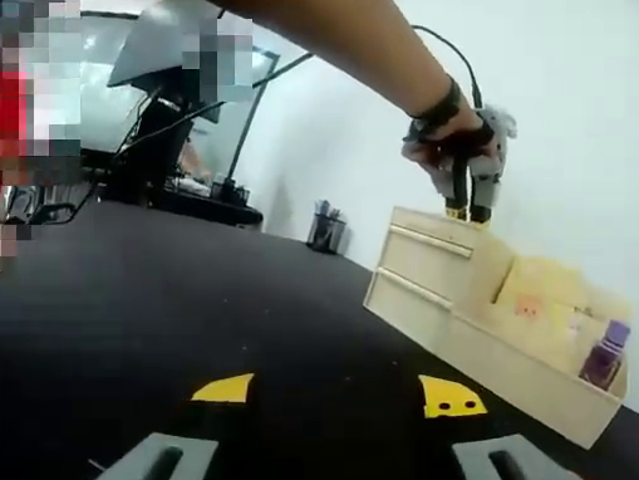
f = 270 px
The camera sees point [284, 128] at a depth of 149.5 centimeters.
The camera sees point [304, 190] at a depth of 109.0 centimeters.
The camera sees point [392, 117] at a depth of 71.7 centimeters.
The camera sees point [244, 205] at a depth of 146.6 centimeters.
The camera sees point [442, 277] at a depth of 27.0 centimeters.
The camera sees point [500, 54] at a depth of 40.5 centimeters.
